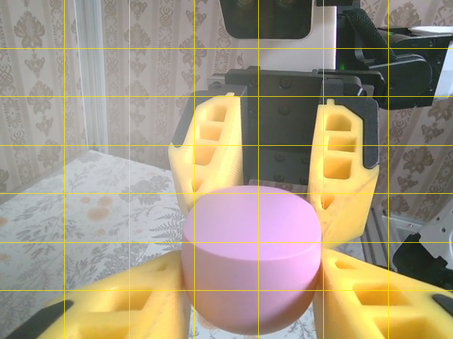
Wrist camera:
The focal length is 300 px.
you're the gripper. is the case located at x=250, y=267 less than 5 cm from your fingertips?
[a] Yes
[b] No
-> [a] Yes
